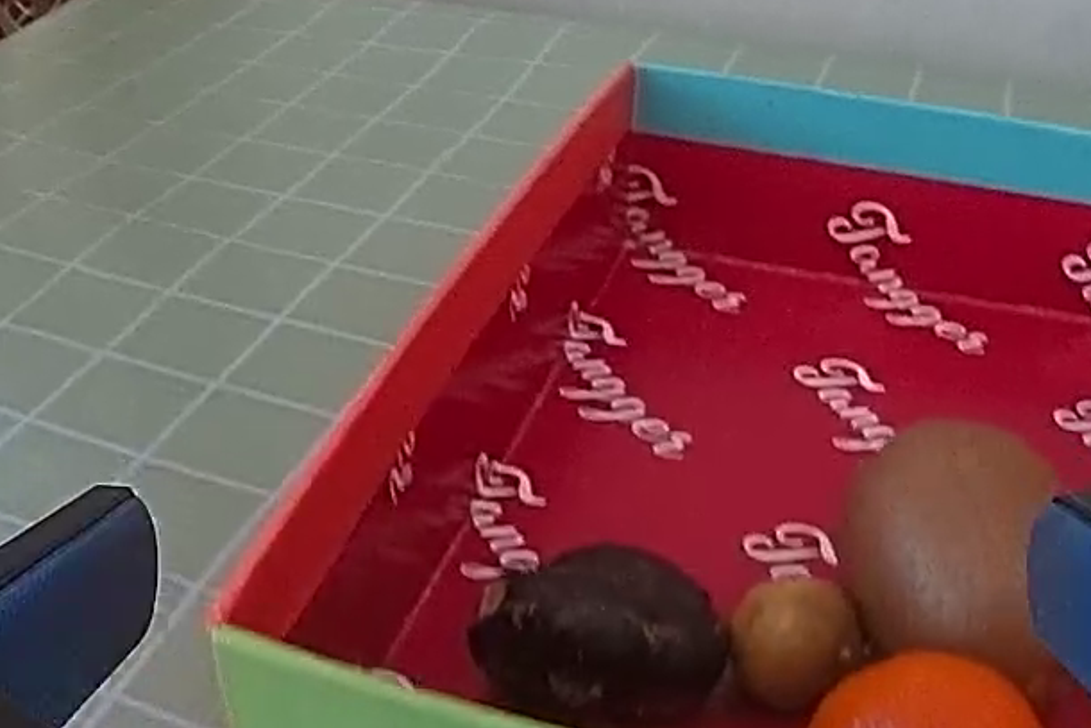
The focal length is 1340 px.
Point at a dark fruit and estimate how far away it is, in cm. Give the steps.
Position in the image: (600, 635)
Endpoints: (484, 609), (729, 668)
Apparent size = √((729 - 484)² + (668 - 609)²) = 252 px
True size ≈ 4.4 cm
Depth = focal length × true size / apparent size = 1340 × 4.4 / 252 = 23.4 cm
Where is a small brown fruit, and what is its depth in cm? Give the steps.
Position in the image: (791, 644)
Endpoints: (731, 651), (861, 638)
Apparent size = √((861 - 731)² + (651 - 638)²) = 131 px
True size ≈ 2.4 cm
Depth = focal length × true size / apparent size = 1340 × 2.4 / 131 = 24.5 cm
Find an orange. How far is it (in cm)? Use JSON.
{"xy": [921, 725], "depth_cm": 19.0}
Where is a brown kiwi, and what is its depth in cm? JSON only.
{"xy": [957, 528], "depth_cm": 22.8}
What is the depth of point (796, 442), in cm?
31.6
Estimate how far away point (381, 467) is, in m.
0.239
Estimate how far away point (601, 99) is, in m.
0.359
